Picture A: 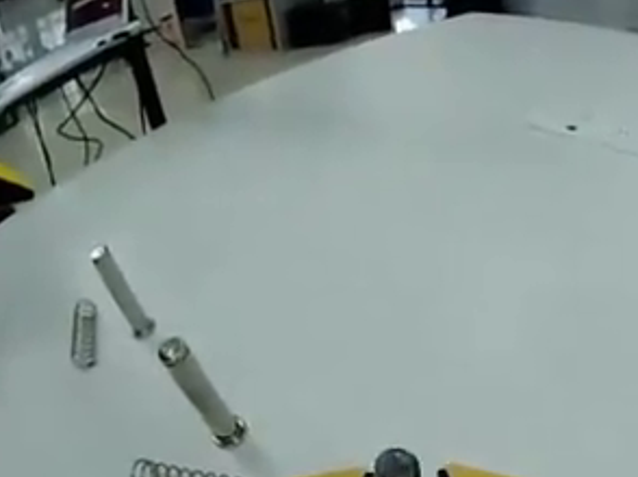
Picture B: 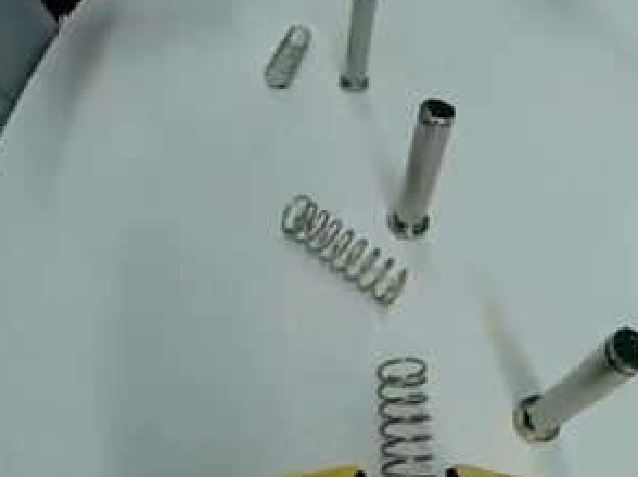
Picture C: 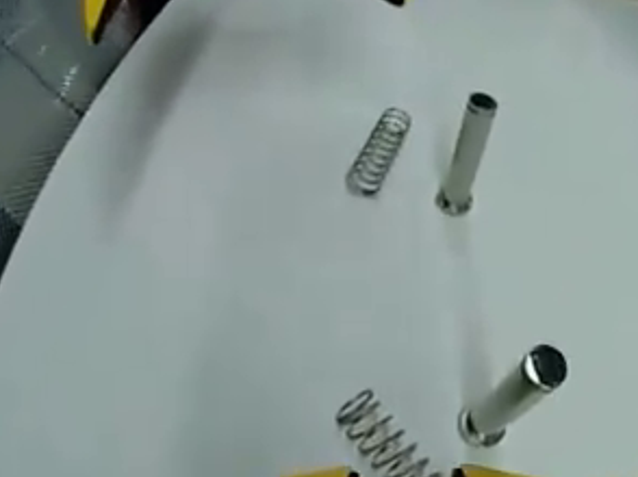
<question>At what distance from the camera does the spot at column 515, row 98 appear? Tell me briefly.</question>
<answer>I'd estimate 25.9 cm.</answer>
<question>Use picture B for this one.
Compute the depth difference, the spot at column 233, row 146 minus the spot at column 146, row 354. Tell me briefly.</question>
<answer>The gap is 6.6 cm.</answer>
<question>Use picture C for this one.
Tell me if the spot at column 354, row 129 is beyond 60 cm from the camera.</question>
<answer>No</answer>
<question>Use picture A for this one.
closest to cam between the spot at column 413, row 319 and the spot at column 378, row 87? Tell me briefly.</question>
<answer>The spot at column 413, row 319.</answer>
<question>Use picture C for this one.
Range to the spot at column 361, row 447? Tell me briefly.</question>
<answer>That's 13.8 cm.</answer>
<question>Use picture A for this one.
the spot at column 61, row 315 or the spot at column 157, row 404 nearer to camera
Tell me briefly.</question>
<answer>The spot at column 157, row 404 is closer to the camera.</answer>
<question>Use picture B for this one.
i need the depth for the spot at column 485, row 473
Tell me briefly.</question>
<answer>Somewhere near 9.4 cm.</answer>
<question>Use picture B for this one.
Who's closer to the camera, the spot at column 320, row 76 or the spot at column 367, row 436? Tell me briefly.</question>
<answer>That's the spot at column 367, row 436.</answer>
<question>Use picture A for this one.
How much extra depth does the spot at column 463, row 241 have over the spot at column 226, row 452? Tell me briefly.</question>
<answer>The spot at column 463, row 241 is 8.5 cm farther back.</answer>
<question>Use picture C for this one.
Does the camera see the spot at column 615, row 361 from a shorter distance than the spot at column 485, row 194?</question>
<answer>Yes</answer>
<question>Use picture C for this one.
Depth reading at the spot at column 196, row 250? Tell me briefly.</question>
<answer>It's about 19.0 cm away.</answer>
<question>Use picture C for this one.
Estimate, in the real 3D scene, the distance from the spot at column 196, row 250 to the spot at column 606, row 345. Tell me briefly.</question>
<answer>Somewhere around 17.4 cm.</answer>
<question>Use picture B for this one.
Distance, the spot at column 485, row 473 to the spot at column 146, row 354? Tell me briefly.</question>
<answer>Looks like 11.1 cm.</answer>
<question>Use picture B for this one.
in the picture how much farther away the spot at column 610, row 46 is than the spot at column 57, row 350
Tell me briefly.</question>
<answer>The gap is 18.1 cm.</answer>
